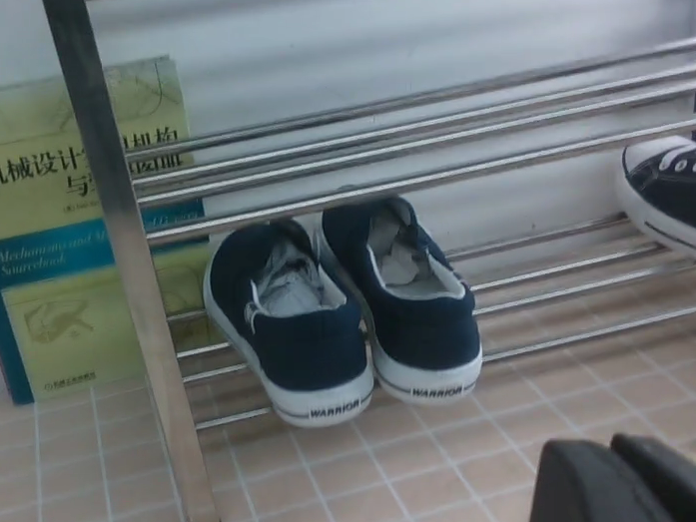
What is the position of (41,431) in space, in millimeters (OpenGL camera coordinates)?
(-251, -140, -716)

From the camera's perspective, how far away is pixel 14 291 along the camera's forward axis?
2.394ft

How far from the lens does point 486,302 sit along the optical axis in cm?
83.0

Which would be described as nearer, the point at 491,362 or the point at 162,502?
the point at 162,502

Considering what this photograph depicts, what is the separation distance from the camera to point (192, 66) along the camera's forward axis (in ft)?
2.391

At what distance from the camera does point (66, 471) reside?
66.5cm

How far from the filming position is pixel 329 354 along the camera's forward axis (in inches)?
22.01

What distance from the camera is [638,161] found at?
784mm

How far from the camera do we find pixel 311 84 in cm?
76.6

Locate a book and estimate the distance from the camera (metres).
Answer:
(45, 235), 0.719 metres

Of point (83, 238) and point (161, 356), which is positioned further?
point (83, 238)

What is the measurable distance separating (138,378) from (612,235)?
1.558 ft

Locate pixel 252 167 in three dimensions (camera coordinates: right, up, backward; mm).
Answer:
(-70, 69, -656)

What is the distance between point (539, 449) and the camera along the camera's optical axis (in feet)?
2.128

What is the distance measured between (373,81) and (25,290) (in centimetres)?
34.5

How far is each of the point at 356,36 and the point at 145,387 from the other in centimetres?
34.7

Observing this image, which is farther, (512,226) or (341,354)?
(512,226)

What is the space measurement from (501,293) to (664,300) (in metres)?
0.134
